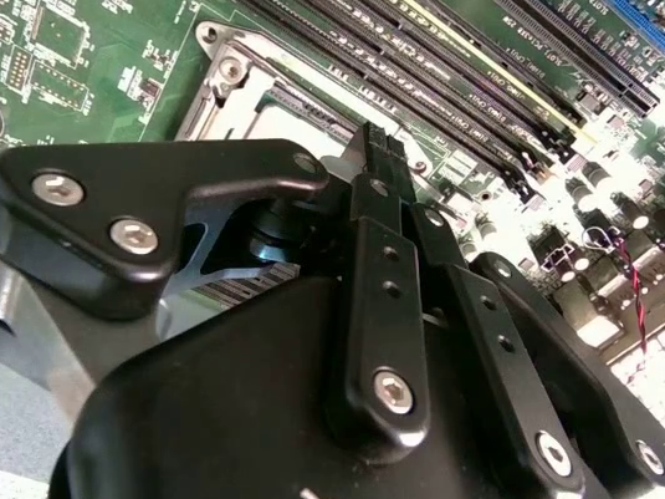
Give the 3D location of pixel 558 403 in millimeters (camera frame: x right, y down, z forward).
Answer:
(49, 33, 105)

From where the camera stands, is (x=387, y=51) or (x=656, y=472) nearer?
(x=656, y=472)

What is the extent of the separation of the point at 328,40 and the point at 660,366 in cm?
18.4

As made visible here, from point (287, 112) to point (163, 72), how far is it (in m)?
0.05

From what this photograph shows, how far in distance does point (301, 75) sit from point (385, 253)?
0.11m

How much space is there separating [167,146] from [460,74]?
12.2 cm

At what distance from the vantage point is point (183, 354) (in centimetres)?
6.7

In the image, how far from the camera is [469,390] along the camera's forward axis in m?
0.09

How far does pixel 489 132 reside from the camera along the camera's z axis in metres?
0.19

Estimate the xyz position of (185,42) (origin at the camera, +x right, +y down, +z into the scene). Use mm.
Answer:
(-53, -75, 177)

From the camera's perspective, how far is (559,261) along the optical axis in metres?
0.22

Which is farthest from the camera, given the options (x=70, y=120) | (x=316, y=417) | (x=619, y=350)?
(x=619, y=350)

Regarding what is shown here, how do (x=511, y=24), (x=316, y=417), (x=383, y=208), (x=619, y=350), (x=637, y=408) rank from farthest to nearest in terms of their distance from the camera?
(x=619, y=350) → (x=511, y=24) → (x=383, y=208) → (x=637, y=408) → (x=316, y=417)

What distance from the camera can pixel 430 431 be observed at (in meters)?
0.07

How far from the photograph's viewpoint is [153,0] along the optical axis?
0.17m

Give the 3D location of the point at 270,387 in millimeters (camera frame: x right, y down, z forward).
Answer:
(-9, 19, 69)

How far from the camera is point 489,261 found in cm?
12.7

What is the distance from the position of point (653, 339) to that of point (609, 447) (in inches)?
5.69

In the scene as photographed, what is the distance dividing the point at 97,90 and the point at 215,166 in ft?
0.39

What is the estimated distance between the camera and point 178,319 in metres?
0.24

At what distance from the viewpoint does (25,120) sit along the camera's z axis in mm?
195

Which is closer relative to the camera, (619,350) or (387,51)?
(387,51)

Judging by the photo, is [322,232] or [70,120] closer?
[322,232]
